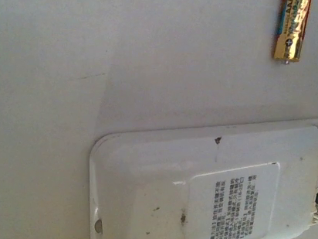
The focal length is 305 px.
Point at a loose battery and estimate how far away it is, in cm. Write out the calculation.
Position in the image: (296, 10)
Opposite edges: (281, 7), (309, 13)
Apparent span = sqrt((309 - 281)^2 + (13 - 7)^2) = 29 px
Actual span ≈ 1.0 cm
Distance from the camera = focal length * actual span / apparent span = 305 * 1.0 / 29 = 10.5 cm
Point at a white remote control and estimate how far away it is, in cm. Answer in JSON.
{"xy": [186, 193], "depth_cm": 9.2}
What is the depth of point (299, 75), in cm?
13.2
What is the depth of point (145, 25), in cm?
9.1
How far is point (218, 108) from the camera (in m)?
0.113
